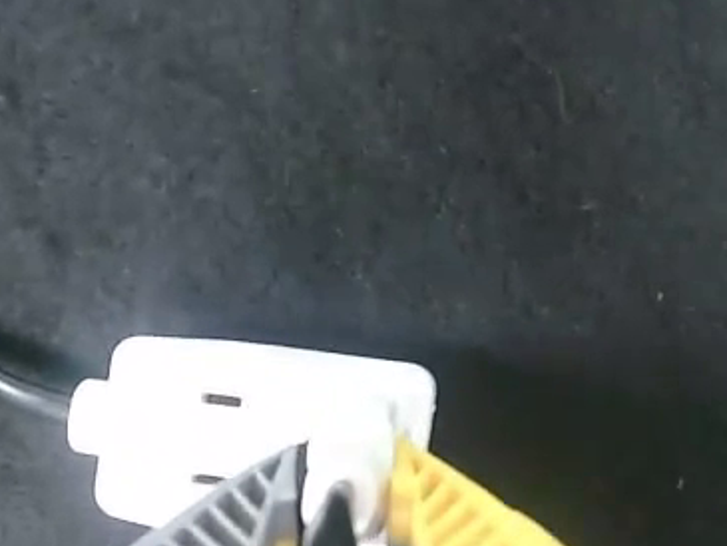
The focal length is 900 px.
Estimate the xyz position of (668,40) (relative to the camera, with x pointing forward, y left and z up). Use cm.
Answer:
(15.5, -5.1, 3.9)

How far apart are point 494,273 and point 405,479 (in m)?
0.046

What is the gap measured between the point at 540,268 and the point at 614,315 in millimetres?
15

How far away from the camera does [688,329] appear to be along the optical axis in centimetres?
15.1

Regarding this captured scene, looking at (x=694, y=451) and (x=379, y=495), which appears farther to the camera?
(x=694, y=451)

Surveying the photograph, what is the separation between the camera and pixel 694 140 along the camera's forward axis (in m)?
0.153

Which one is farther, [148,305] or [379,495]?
[148,305]

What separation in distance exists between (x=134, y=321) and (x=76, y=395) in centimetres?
1.6

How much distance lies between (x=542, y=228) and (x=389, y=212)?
0.026 m

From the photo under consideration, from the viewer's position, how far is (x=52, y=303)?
165 millimetres

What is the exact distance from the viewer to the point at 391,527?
0.122 meters

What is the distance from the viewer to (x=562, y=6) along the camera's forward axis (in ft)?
0.517

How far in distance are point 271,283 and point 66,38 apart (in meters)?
0.058

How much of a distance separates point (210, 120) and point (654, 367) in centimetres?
8.8

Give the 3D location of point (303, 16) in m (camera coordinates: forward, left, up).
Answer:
(0.163, 0.010, 0.045)

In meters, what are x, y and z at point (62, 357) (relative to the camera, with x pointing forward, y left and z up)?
(0.164, 0.054, -0.015)

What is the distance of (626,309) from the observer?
0.152m

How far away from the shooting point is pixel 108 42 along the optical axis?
16.6 cm

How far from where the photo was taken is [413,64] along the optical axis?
160 mm

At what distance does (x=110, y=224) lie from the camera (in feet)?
0.539

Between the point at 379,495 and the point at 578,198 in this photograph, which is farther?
the point at 578,198
